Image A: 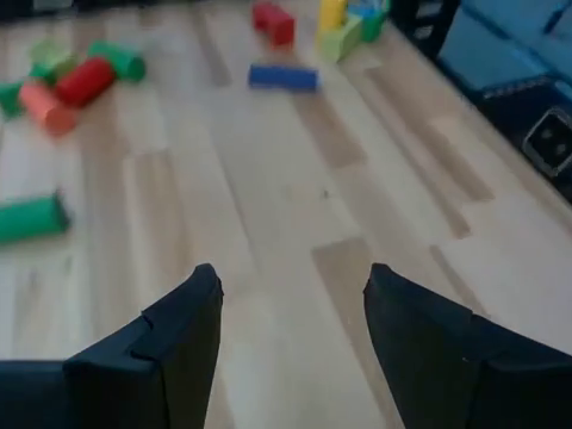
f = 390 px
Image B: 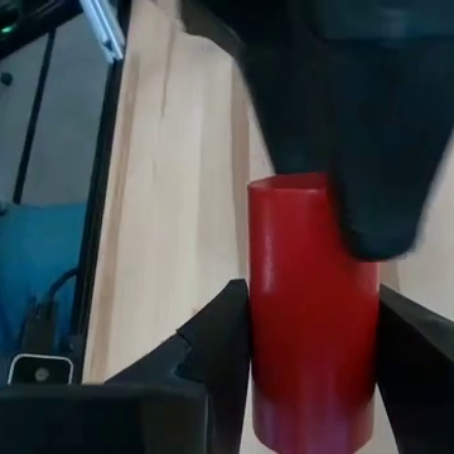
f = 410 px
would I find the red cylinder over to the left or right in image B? Right.
